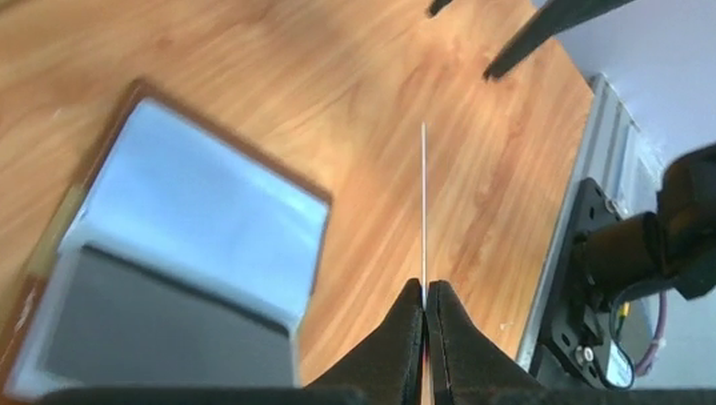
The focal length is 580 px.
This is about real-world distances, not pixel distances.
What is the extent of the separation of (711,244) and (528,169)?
15.1 centimetres

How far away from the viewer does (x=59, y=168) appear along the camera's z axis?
0.727 feet

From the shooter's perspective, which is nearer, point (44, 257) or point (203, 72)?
point (44, 257)

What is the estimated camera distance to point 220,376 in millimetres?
201

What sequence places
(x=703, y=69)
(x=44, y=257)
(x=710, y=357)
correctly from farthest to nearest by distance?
(x=703, y=69)
(x=710, y=357)
(x=44, y=257)

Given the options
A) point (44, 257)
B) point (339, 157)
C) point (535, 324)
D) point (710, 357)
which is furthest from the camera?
point (710, 357)

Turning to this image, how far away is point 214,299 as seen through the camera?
22.7cm

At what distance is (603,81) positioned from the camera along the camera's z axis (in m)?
0.66

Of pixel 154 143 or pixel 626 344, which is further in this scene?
pixel 626 344

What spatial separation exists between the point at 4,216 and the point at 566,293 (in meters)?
0.34

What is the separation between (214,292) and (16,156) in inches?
3.20

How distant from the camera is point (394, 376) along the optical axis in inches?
3.28

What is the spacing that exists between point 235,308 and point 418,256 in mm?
128

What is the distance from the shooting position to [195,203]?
238 millimetres

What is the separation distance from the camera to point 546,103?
1.711 ft

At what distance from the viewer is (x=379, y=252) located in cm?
31.0

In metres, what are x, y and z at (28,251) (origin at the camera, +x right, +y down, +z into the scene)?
(-0.108, 0.016, 0.205)

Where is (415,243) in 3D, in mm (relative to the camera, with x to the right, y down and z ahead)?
(34, 24, 331)

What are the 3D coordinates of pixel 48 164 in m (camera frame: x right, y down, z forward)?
(-0.109, -0.013, 0.220)

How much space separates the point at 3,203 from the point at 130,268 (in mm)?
45

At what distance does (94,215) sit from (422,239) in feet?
0.59

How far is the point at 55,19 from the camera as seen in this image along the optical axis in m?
0.24

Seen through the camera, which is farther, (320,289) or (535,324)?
(535,324)
